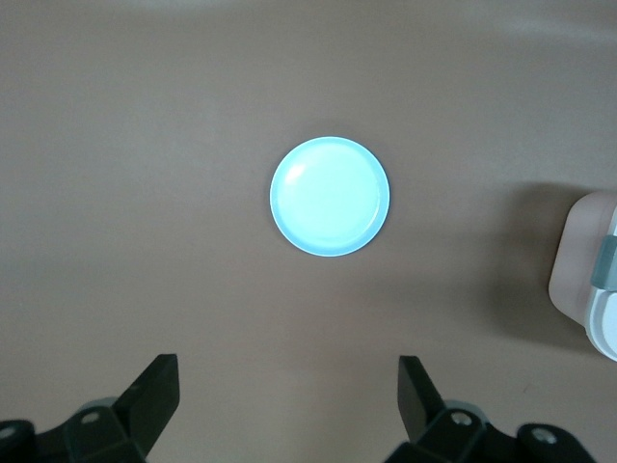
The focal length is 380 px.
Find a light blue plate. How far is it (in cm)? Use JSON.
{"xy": [329, 190], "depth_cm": 59.4}
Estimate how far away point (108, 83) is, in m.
0.600
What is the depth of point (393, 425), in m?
0.642
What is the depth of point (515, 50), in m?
0.560
